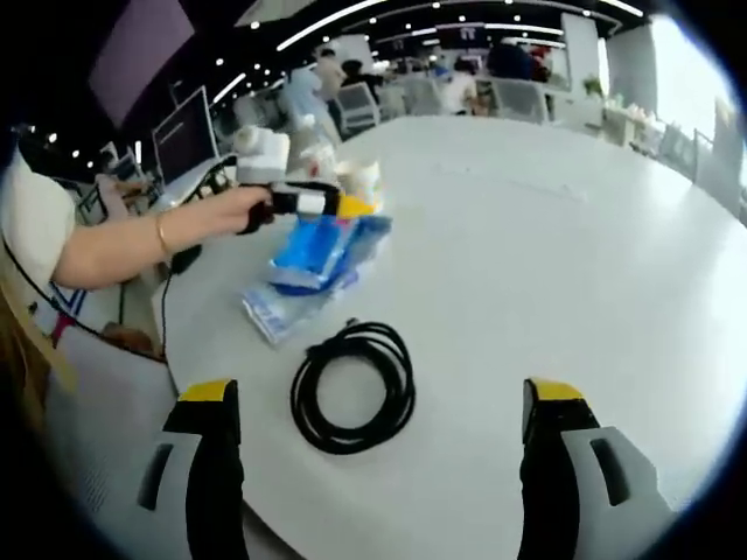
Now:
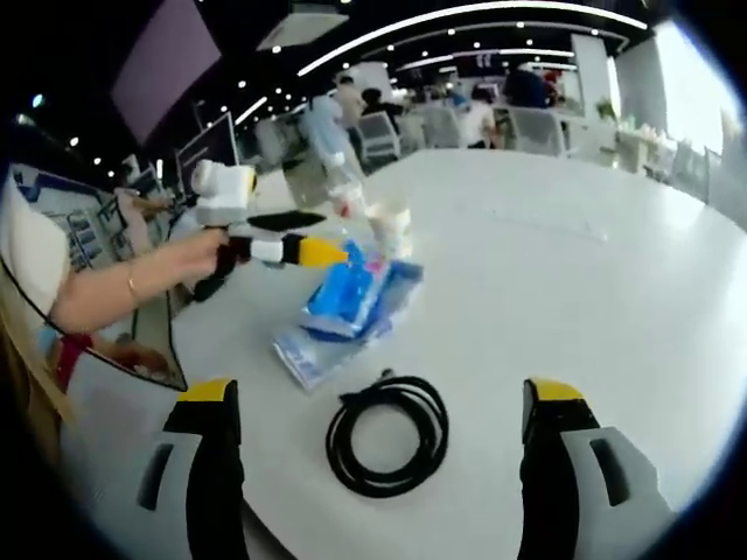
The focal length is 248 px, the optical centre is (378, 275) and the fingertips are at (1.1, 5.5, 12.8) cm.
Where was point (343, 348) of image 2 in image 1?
[310, 300]
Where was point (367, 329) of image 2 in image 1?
[333, 280]
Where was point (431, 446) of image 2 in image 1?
[397, 397]
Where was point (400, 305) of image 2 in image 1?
[368, 256]
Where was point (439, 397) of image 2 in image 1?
[402, 341]
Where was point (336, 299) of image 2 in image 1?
[303, 253]
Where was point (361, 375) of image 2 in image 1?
[326, 326]
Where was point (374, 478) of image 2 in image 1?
[340, 435]
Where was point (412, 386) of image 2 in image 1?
[377, 334]
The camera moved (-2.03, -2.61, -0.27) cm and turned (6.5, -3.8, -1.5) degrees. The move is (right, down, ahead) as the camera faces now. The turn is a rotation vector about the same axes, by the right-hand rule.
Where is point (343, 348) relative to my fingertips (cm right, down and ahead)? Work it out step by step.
In image 1: (310, 300)
Lens distortion: too large to triangulate
Depth by eye ≈ 27.8 cm
Right of the camera ≈ -4.0 cm
Down from the camera ≈ 8.5 cm
Offset = (right, down, depth) − fingertips = (-4.0, 8.5, 27.8) − (1.1, 5.5, 12.8) = (-5.1, 3.0, 15.0) cm
Between the fingers? no
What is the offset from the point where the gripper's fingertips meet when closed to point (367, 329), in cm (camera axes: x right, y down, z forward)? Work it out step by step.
In image 1: (333, 280)
Lens distortion: small
Without the rotation = (333, 280) rotated by (-6.5, 3.8, 1.5) degrees = (349, 307)
Parallax in y = 307 − 329 = -22 px
Pixels from centre = 307 − 275 = 32 px
Depth = (focal length × move down − pixels from centre × move ahead) / parallax = (248 × (-2.61) − 32 × (-0.27)) / (-22) = (-647.28 − (-8.64)) / (-22) = -638.64 / (-22) = 29.0 cm
Right of the camera = (x − centre x) × depth / focal length = (367 − 378) × 29.0 / 248 = -1.3 cm
Down from the camera = (y − centre y) × depth / focal length = (329 − 275) × 29.0 / 248 = 6.3 cm
Offset = (right, down, depth) − fingertips = (-1.3, 6.3, 29.0) − (1.1, 5.5, 12.8) = (-2.4, 0.8, 16.2) cm
Between the fingers? no
